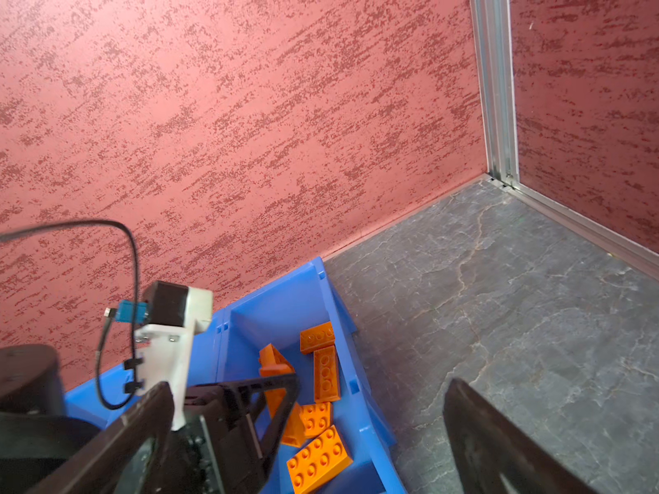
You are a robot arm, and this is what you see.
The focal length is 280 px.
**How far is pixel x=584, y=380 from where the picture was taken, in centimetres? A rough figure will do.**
It's about 28 cm away.

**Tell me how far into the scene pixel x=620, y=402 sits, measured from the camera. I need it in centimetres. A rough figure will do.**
Estimated at 26 cm.

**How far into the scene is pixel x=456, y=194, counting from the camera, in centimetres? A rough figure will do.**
Depth: 51 cm.

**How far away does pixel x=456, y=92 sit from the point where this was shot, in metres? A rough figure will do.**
The depth is 0.47 m.

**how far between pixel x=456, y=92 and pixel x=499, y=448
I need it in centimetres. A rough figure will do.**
I get 51 cm.

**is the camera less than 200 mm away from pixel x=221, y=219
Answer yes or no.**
no

